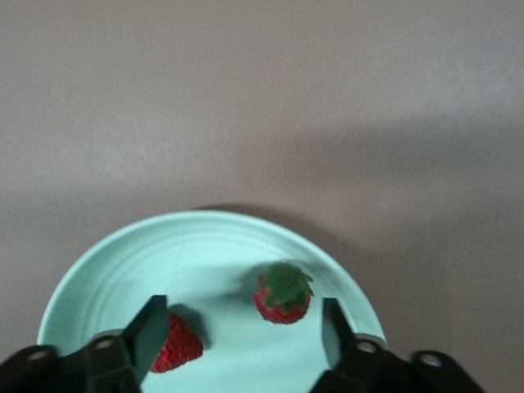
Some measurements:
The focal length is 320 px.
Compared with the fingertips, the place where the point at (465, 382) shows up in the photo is lower.
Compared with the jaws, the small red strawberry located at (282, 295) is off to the right.
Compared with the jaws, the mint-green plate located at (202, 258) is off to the left.
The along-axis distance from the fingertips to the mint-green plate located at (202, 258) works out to 2.5 centimeters.
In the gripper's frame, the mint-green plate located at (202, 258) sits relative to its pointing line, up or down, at 2.6 centimeters up.
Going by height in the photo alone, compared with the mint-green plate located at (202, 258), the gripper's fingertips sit lower.
